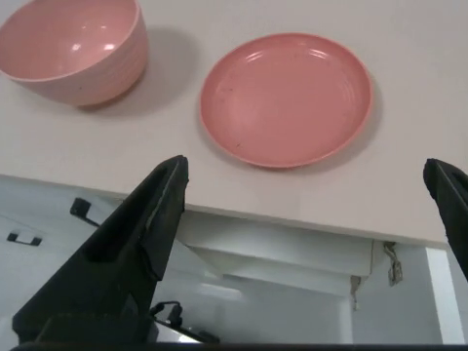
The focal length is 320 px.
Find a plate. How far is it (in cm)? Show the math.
Position in the image: (288, 94)
Edge pixels: (201, 100), (371, 100)
Apparent span = 371 - 201 = 170 px
Real span: about 18.0 cm
Depth = focal length * real span / apparent span = 320 * 18.0 / 170 = 33.9 cm
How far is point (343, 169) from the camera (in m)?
0.311
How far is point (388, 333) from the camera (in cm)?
44.8
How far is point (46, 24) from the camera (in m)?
0.364
